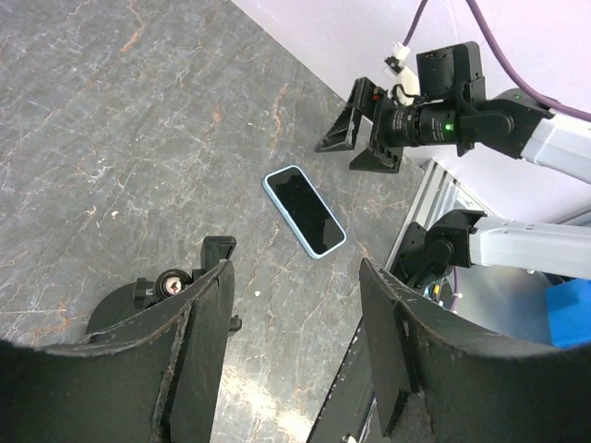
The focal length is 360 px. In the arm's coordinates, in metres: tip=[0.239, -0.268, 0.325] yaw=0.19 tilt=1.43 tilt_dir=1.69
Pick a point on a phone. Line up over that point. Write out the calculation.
Phone: pixel (288, 186)
Where the gripper would land: (178, 371)
Gap right in the picture ~ 0.123 m
Gap up in the picture ~ 0.278 m
Picture right, in the arm's axes = (cos(yaw), sin(yaw)) = (cos(0.19), sin(0.19)) = (0.982, 0.189)
Picture up, in the arm's axes = (-sin(yaw), cos(yaw)) = (-0.189, 0.982)
Move = gap right * picture right + gap up * picture up = 0.123 * (0.982, 0.189) + 0.278 * (-0.189, 0.982) = (0.068, 0.296) m
Target = tip + move = (0.239, -0.268) + (0.068, 0.296) = (0.307, 0.028) m
Length of the move = sqrt(0.068**2 + 0.296**2) = 0.304 m
Lined up already (within 0.02 m)? 0.304 >= 0.02, so no
